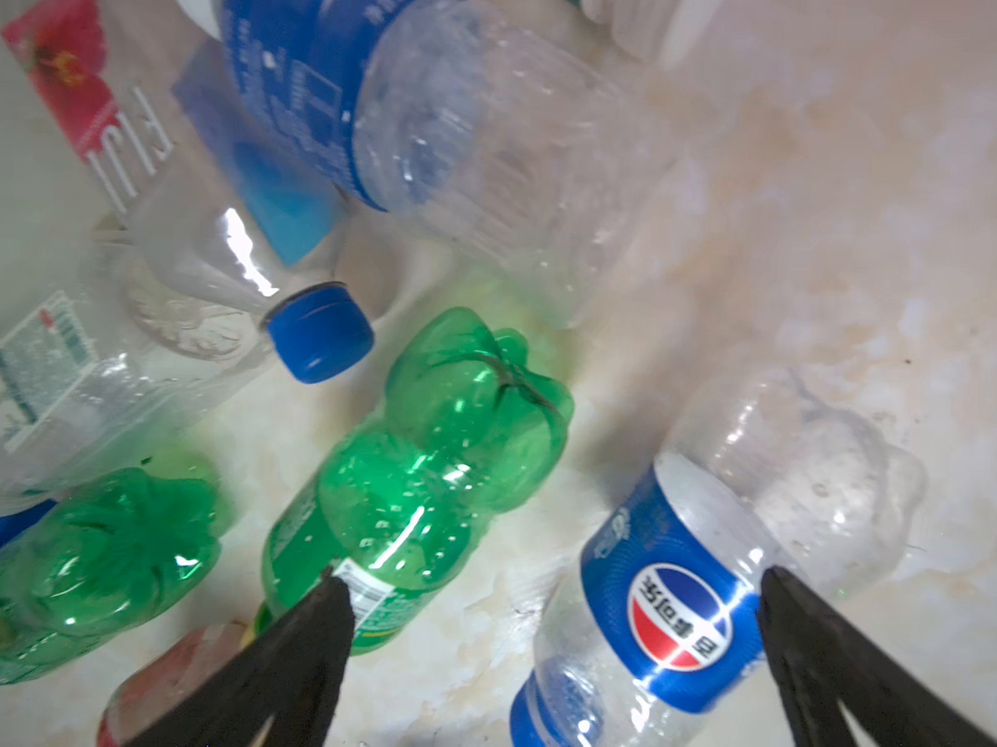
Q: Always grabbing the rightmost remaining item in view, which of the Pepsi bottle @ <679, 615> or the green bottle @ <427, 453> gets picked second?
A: the green bottle
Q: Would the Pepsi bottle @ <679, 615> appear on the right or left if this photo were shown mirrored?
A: left
